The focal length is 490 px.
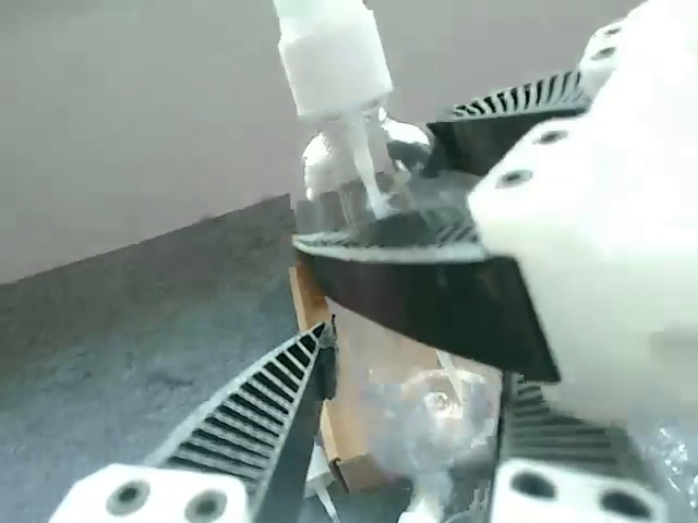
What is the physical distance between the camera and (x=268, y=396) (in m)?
0.10

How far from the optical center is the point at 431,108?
1.586 ft

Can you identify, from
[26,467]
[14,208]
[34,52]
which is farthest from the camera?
[14,208]

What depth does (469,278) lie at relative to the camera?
0.07 m

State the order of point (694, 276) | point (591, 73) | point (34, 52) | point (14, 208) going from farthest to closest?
point (14, 208) > point (34, 52) > point (591, 73) > point (694, 276)

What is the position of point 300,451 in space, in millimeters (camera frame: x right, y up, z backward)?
(-10, -40, -103)

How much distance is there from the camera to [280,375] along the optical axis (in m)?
0.11

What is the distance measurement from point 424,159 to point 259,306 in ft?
0.93

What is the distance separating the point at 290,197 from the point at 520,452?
43.2 centimetres

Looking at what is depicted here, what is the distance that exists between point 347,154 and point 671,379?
76 millimetres

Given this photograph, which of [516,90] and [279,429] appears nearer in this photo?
[279,429]

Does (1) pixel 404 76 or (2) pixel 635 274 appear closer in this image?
(2) pixel 635 274

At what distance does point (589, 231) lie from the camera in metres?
0.06

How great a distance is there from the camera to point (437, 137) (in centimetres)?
13.0

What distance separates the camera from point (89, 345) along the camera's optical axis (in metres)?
0.39

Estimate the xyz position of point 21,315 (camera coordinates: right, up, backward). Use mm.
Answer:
(-287, -47, -433)

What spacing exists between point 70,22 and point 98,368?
10.10 inches

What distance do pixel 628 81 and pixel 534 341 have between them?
0.04 m

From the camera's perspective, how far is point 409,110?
479 millimetres

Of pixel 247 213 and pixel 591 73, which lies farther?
pixel 247 213

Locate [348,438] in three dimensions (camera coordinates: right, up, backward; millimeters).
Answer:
(0, -92, -256)

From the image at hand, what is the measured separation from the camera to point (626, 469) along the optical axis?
0.08 metres

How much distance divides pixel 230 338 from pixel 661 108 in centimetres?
33.9
